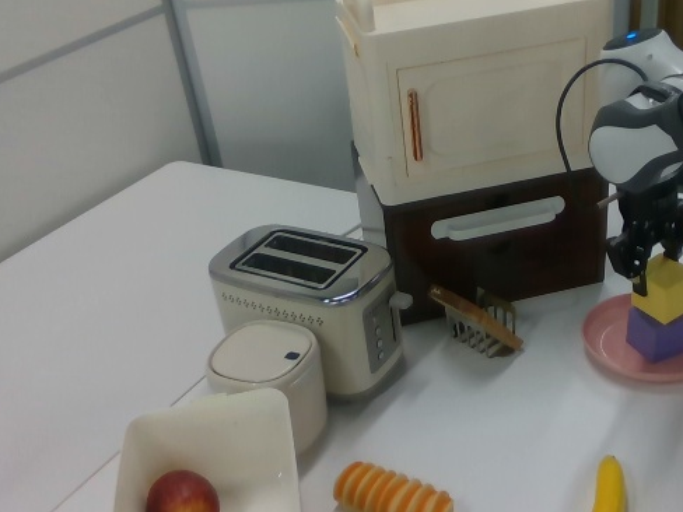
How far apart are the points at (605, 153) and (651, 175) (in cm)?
5.5
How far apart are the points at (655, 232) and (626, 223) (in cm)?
4.1
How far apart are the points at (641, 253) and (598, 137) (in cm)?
25.9
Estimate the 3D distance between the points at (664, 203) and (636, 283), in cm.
12.9
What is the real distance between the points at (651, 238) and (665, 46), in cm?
26.0
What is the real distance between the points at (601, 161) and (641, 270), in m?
0.258
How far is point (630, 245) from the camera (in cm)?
114.6
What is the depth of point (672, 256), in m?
1.171
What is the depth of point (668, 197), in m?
1.076
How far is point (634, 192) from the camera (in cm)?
107.3
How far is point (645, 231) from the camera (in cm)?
111.7
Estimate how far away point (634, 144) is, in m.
0.889
